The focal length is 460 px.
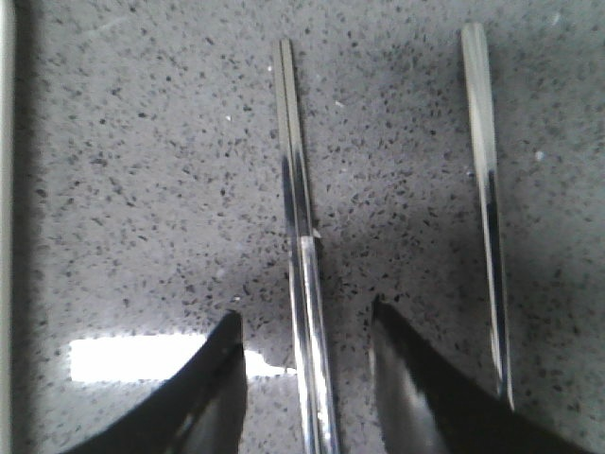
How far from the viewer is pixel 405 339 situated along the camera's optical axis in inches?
3.66

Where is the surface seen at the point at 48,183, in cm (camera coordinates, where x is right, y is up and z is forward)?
(-9.7, 1.2, 18.2)

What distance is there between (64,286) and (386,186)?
128 mm

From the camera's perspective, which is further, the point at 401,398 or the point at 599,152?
the point at 599,152

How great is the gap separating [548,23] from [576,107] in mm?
33

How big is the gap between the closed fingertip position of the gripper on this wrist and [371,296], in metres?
0.060

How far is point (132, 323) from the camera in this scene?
0.580ft

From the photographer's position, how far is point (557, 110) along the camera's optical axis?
0.559 feet

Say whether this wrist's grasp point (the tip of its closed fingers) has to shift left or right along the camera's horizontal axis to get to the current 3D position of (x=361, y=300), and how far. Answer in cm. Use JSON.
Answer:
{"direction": "right", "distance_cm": 2.0}

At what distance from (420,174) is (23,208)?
15.2 cm

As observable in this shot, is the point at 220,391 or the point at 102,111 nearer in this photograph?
the point at 220,391

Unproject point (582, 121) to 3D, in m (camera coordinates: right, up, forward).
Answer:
(0.102, 0.034, 0.169)

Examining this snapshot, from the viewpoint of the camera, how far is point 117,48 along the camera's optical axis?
0.598 feet

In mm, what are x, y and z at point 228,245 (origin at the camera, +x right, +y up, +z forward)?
(-27, -11, 176)

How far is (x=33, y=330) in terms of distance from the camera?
0.588ft

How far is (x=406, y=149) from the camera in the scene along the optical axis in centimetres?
17.3

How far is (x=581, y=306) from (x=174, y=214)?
15.2 cm

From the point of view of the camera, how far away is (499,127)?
172 mm

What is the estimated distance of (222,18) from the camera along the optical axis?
180mm

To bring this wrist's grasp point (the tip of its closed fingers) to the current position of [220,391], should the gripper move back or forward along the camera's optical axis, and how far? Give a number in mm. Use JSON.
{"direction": "back", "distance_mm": 36}

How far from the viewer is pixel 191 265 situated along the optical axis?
0.176m

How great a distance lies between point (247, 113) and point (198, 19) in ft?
0.135

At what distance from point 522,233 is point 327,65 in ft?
0.309

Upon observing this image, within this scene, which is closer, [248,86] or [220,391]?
[220,391]

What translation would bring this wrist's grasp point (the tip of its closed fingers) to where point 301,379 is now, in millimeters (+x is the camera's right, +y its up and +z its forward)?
(-2, -28, 54)
